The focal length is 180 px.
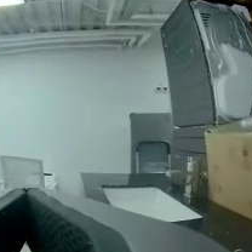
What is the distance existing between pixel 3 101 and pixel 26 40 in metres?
1.094

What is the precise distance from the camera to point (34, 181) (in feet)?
5.192

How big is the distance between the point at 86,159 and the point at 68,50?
182.3cm

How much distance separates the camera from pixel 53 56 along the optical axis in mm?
2789

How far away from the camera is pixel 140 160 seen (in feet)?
9.368

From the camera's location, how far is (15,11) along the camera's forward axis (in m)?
2.014

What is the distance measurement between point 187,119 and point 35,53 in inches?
100.24

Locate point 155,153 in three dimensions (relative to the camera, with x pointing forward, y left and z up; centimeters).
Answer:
(292.7, -43.3, -39.0)

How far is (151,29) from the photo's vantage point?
9.024 feet

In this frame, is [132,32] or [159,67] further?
[159,67]

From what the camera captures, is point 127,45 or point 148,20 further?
point 127,45

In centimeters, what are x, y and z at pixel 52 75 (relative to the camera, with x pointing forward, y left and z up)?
(276.8, 113.2, 81.9)

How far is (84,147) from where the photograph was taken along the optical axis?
9.412 ft

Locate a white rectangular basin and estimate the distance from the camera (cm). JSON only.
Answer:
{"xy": [155, 205], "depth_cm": 85.4}

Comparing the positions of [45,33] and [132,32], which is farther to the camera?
[132,32]

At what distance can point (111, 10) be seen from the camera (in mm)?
2115

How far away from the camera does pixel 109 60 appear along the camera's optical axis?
10.021 feet

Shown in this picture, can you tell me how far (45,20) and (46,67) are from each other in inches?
31.08
